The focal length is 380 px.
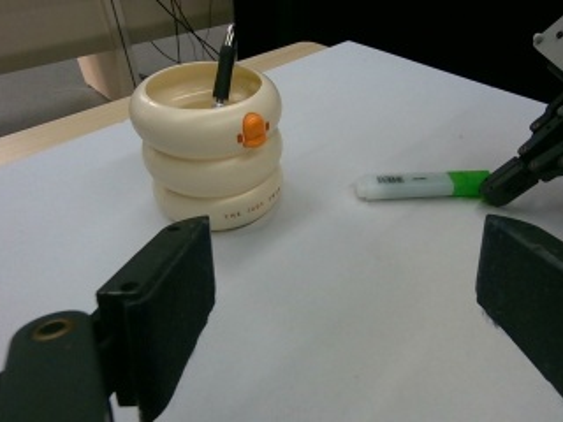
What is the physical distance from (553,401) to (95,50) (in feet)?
5.815

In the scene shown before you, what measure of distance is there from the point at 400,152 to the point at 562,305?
0.328 metres

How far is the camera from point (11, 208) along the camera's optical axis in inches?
12.73

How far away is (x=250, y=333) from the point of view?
9.06 inches

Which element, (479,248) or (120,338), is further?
(479,248)

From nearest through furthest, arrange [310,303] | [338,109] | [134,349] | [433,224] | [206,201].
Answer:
[134,349] → [310,303] → [206,201] → [433,224] → [338,109]

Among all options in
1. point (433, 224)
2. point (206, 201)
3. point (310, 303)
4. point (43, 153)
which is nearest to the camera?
point (310, 303)

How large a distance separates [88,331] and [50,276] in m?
0.238

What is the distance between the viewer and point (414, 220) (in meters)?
0.302

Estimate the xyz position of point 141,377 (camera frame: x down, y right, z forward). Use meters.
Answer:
(0.030, -0.025, 0.071)

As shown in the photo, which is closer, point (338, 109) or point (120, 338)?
point (120, 338)

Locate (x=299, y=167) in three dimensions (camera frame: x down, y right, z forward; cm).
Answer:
(-4.1, 1.8, 36.0)

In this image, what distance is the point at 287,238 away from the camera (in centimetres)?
29.0

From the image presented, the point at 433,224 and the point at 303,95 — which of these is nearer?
the point at 433,224

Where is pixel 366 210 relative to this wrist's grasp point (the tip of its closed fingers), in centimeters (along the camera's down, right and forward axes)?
(-0.7, 5.1, 20.2)

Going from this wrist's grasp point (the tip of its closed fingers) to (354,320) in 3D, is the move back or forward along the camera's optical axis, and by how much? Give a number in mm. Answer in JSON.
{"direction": "forward", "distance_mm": 123}

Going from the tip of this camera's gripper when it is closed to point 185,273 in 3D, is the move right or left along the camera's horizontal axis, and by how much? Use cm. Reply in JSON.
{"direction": "left", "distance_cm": 4.1}

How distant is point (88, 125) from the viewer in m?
0.469

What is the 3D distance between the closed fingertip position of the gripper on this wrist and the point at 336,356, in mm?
131

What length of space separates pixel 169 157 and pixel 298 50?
47.6 centimetres

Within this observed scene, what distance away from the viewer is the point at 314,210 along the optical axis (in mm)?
315

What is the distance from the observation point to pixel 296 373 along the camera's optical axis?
0.210 meters

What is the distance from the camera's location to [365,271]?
26.3 centimetres

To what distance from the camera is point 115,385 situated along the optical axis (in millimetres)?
70

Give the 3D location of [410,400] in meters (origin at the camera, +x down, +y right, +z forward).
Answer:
(0.101, 0.069, 0.196)

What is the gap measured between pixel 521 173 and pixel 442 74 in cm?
30.0

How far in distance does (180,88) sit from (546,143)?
28.3 centimetres
